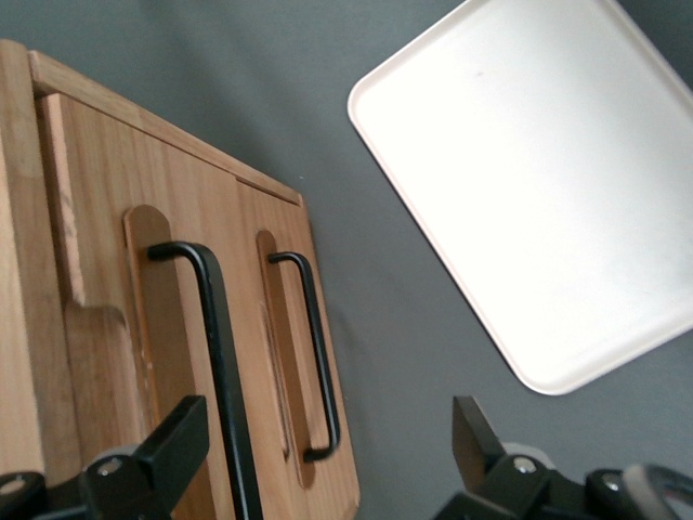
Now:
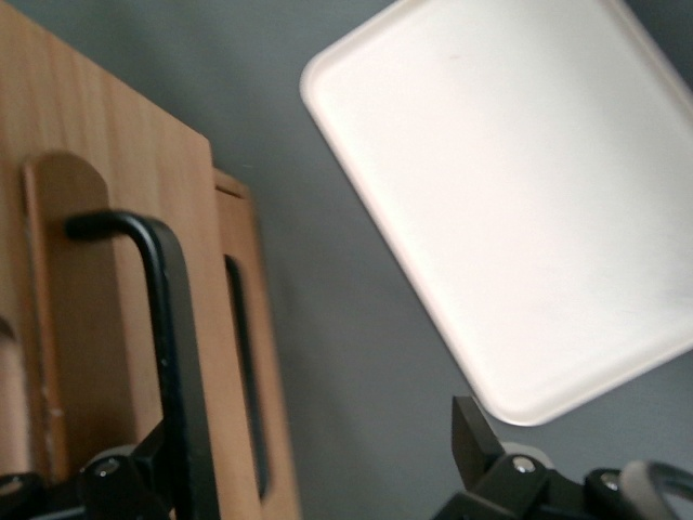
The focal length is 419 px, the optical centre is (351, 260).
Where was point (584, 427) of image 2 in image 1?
[607, 394]
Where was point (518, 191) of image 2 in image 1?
[540, 189]
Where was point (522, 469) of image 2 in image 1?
on the gripper
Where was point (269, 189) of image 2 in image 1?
[322, 196]
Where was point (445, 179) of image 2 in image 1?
[475, 181]
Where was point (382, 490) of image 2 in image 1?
[429, 452]
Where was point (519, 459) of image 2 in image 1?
on the gripper
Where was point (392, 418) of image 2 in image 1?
[435, 390]
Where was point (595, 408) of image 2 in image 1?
[616, 378]
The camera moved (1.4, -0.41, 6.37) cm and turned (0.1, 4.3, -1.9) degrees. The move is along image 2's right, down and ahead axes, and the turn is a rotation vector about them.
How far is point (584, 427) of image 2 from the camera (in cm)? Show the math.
In image 1: (607, 394)
Lens distortion: small
With the camera's turn undone = (607, 394) rotated by (-0.1, -4.3, 1.9) degrees = (561, 397)
Shift in y = 397 − 427 = -30 px
Pixels from centre = 397 − 260 = 137 px
Depth = (focal length × move down − pixels from centre × move ahead) ÷ shift = (419 × (-0.41) − 137 × 6.37) ÷ (-30) = (-171.79 − 872.69) ÷ (-30) = -1044.48 ÷ (-30) = 34.8 cm
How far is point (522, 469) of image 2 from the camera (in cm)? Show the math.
In image 1: it moves with the camera, so can't triangulate
Depth ≈ 9.2 cm
